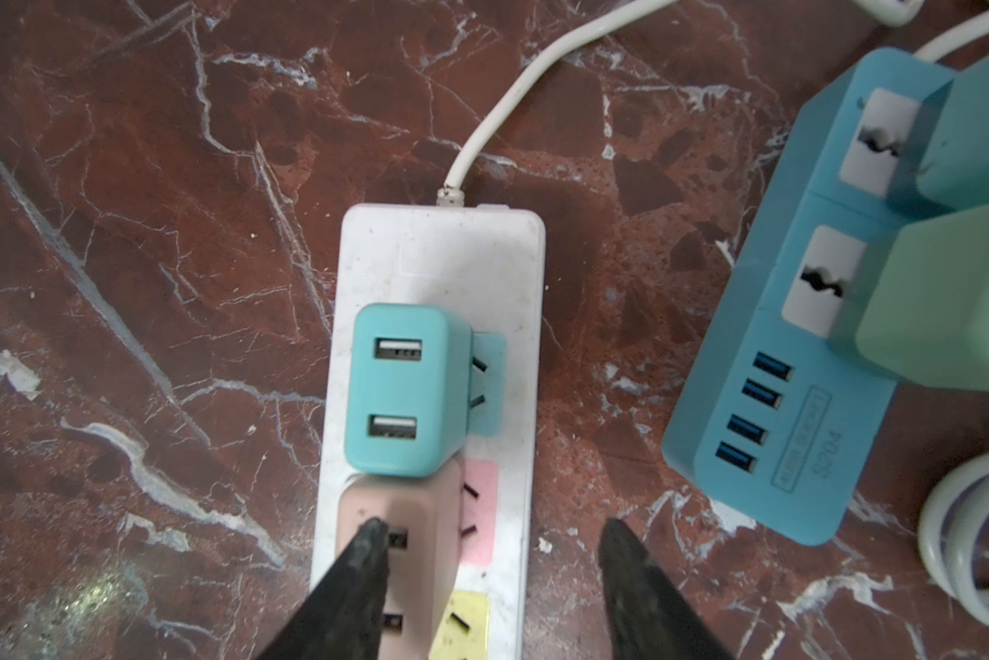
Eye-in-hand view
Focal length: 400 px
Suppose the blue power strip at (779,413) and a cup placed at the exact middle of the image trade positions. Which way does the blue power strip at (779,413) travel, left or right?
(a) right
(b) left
(b) left
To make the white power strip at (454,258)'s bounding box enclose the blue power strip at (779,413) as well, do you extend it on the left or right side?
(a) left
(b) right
(b) right
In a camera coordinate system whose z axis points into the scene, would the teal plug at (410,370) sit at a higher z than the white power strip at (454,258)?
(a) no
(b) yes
(a) no
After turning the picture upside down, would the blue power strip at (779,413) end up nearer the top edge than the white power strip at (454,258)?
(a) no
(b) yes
(b) yes
